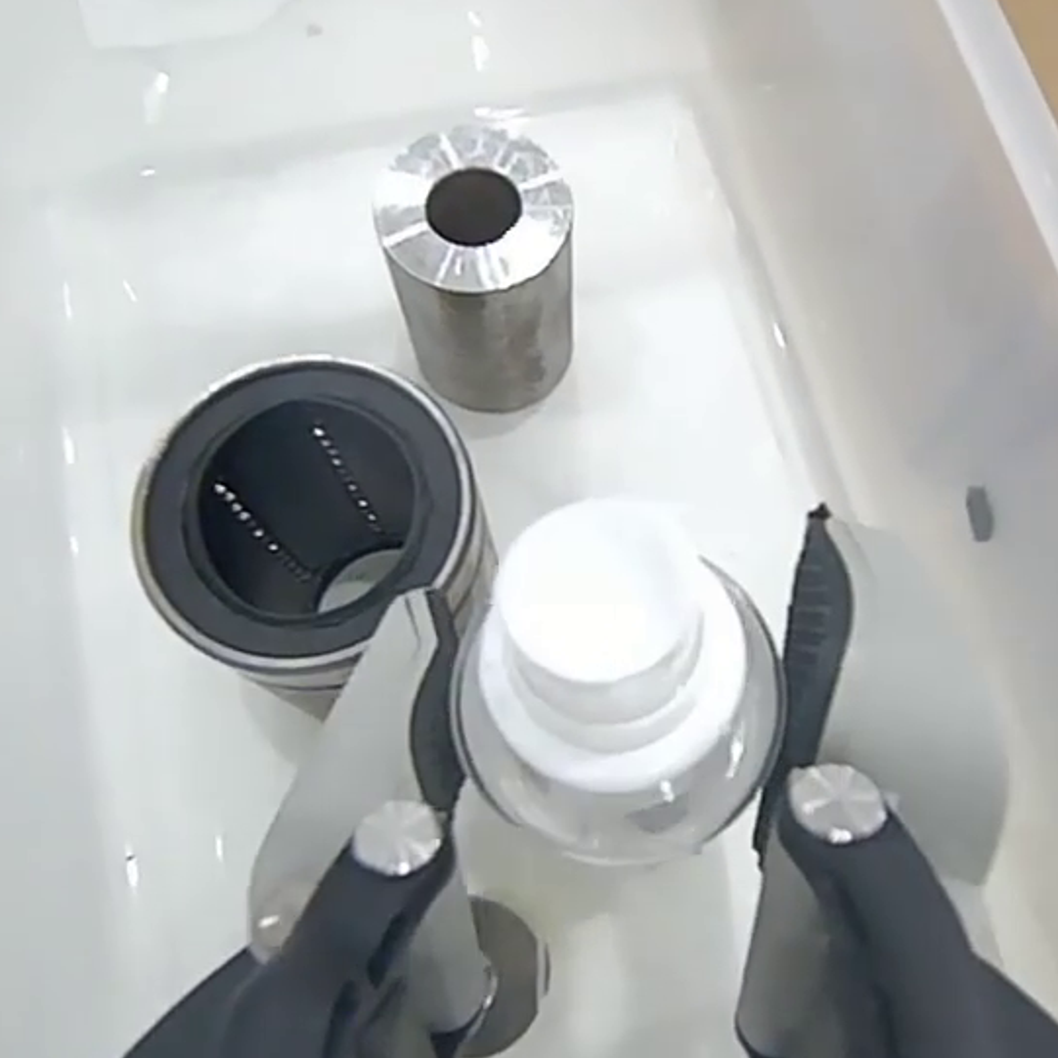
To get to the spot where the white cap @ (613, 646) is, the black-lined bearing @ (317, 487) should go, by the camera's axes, 57 mm right, 24 mm down and 79 mm back.
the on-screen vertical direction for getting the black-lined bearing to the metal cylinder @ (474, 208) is up
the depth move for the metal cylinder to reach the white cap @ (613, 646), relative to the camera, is closer
